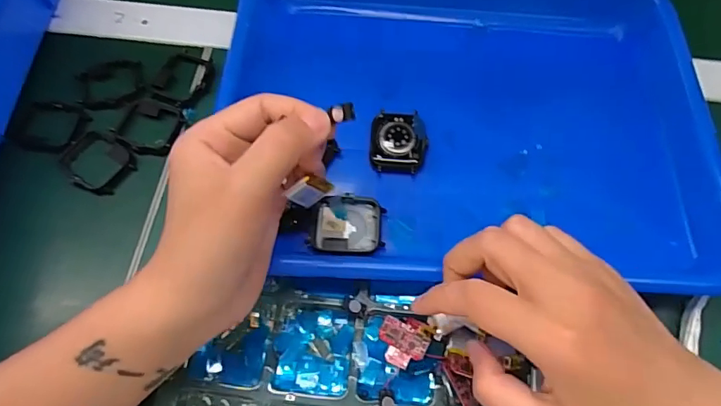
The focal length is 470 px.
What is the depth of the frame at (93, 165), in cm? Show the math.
Edge pixels: (119, 139), (75, 187)
True size ~ 4.4 cm
Size in pixels = sqrt((119 - 75)**2 + (187 - 139)**2) = 65 px
Depth = focal length * true size / size in pixels = 470 * 4.4 / 65 = 31.8 cm
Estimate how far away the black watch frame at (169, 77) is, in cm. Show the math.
Edge pixels: (158, 71), (210, 89)
True size ~ 4.2 cm
Size in pixels = sqrt((210 - 158)**2 + (89 - 71)**2) = 55 px
Depth = focal length * true size / size in pixels = 470 * 4.2 / 55 = 35.9 cm
